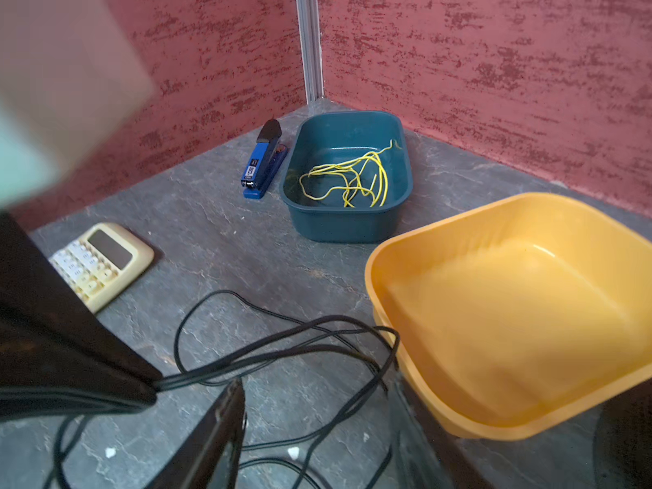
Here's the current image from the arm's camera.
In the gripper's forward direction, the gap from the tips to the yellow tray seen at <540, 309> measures 15.1 centimetres.
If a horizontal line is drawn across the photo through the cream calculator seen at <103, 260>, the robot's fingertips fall below it.
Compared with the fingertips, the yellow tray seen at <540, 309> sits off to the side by 23.1 centimetres right.
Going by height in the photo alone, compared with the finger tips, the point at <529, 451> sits lower.
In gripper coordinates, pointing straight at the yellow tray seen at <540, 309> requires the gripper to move down.
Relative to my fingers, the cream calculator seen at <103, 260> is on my left.
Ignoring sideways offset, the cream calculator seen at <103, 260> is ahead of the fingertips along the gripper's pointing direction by 25.3 centimetres.
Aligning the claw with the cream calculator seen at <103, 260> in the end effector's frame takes 27.2 centimetres left and 10.2 centimetres down.
